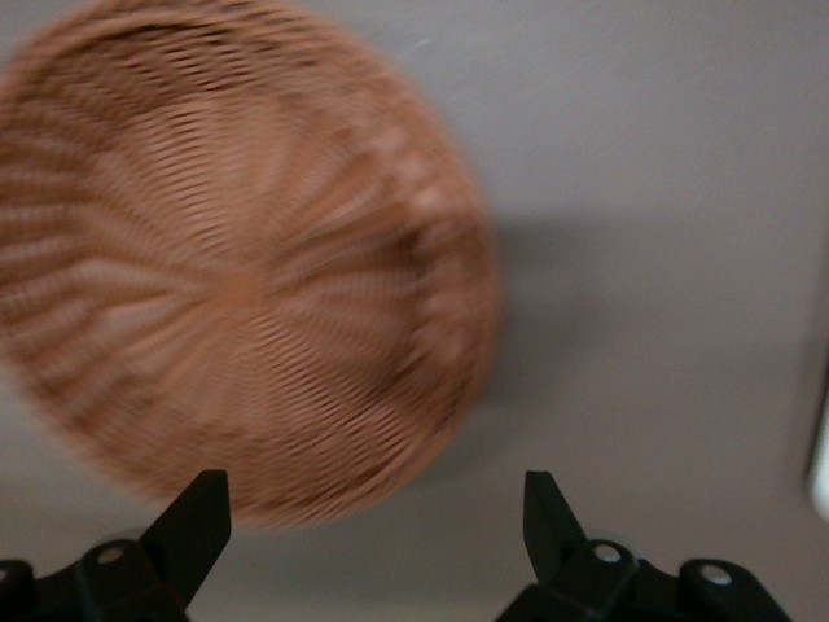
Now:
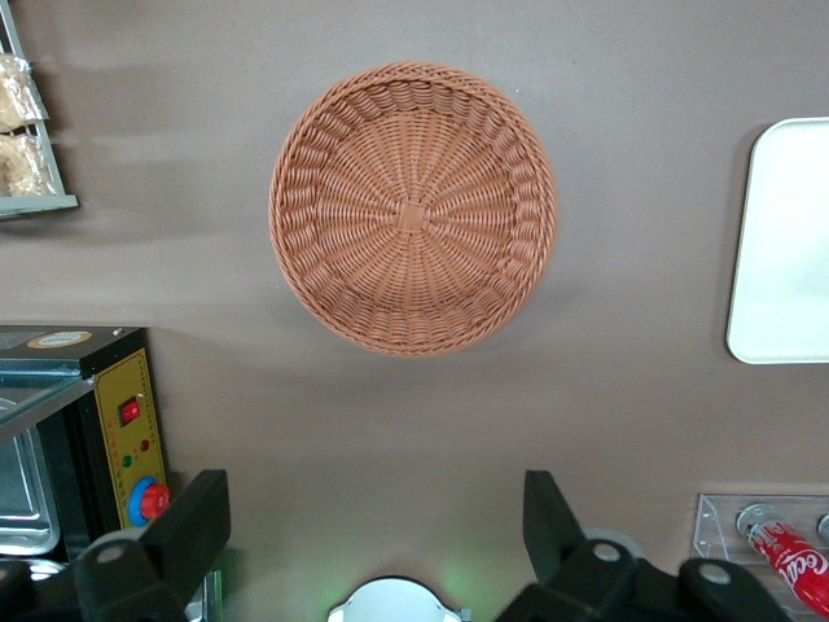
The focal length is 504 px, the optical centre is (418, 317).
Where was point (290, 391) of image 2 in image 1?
hidden
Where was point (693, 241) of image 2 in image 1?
[755, 314]
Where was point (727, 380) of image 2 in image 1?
[808, 536]
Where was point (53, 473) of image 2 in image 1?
out of view
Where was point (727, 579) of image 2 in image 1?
on the gripper
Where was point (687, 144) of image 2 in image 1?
[749, 138]
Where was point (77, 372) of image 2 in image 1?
out of view
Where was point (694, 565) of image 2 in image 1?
on the gripper
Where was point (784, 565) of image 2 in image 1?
out of view
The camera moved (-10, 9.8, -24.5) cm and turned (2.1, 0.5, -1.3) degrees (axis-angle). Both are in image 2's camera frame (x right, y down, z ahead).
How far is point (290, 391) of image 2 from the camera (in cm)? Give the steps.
Same point in image 1: hidden, so can't triangulate
Depth by eye ≈ 63.3 cm
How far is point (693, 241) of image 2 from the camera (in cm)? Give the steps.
Same point in image 1: (755, 314)
Lens distortion: small
Corrected for the turn = (755, 314) rotated by (-2.1, -0.5, 1.3) degrees = (749, 340)
Parallax in y = 340 − 241 = 99 px
Pixels from centre = 340 − 317 = 23 px
Depth = (focal length × move down − pixels from centre × move ahead) ÷ parallax = (504 × 9.8 − 23 × (-24.5)) ÷ 99 = (4939.2 − (-563.5)) ÷ 99 = 5502.7 ÷ 99 = 55.6 cm
